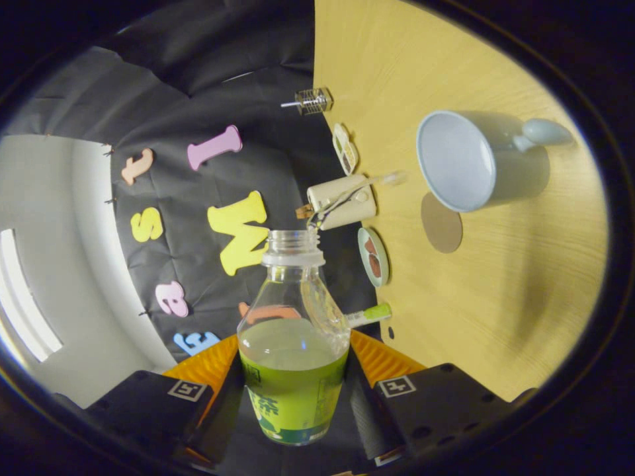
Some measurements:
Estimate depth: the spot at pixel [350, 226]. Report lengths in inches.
33.4
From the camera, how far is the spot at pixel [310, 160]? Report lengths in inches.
32.0
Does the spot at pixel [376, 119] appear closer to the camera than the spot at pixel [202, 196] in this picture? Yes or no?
Yes.
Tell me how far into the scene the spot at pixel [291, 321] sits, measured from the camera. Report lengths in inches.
3.4
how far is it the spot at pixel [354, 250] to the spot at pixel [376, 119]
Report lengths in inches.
23.1
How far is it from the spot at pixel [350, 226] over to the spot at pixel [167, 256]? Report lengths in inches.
37.2
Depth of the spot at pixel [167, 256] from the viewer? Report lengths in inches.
36.4
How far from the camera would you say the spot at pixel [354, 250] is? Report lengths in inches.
34.0
